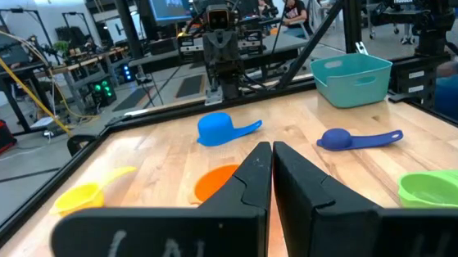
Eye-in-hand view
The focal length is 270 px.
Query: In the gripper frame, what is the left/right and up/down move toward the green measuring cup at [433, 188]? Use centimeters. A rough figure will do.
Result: 20 right / 12 down
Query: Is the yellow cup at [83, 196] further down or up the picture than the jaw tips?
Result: down
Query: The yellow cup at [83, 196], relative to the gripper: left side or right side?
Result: left
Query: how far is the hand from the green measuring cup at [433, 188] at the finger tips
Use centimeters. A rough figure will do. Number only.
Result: 28
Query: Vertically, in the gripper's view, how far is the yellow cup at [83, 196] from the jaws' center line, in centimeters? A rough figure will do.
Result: 22 down
